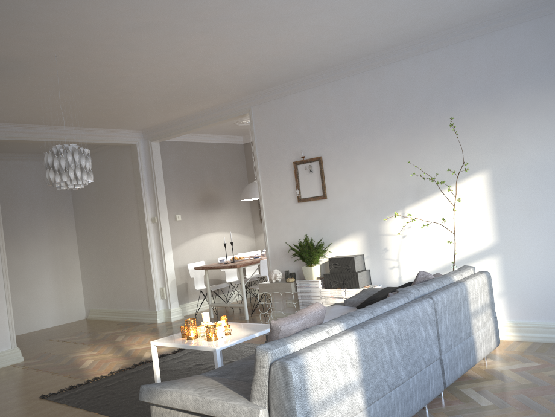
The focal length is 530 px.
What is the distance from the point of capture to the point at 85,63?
449 centimetres

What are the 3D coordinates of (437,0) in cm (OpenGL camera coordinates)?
(120, 156, -407)

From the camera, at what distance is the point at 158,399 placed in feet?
9.20

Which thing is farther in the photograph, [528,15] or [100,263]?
[100,263]

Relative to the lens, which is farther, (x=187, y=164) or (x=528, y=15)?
(x=187, y=164)

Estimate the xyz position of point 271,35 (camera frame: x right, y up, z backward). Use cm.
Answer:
(-5, 141, -437)

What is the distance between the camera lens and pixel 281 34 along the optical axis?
14.4ft

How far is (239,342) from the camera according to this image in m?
3.69

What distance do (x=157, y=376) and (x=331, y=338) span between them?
1863 millimetres

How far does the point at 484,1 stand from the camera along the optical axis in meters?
4.21

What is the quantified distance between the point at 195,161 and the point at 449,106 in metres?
4.67

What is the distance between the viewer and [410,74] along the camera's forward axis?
515 cm

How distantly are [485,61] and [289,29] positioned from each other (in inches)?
70.0

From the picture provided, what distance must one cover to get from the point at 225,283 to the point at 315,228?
274cm

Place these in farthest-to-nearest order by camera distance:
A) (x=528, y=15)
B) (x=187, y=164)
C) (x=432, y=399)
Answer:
1. (x=187, y=164)
2. (x=528, y=15)
3. (x=432, y=399)

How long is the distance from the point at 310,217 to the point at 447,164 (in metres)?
1.67

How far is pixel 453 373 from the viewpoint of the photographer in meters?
3.50

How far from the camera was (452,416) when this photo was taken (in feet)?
10.5

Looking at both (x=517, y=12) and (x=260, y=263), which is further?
(x=260, y=263)

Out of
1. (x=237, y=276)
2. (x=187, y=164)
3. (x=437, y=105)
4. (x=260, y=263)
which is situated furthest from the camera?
(x=237, y=276)

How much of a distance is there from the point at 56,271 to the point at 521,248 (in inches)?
277

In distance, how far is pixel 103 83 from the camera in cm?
513

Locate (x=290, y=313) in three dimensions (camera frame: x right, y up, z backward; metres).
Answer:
(0.15, -1.24, -6.28)
